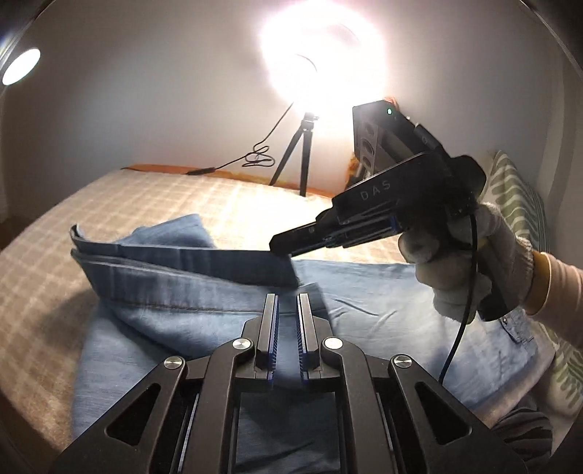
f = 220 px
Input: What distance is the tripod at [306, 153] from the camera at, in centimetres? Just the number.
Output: 50.7
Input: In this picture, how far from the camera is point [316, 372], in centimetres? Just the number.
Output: 6.9
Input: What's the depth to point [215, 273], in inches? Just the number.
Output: 6.7
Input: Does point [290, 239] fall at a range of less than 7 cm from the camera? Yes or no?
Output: no
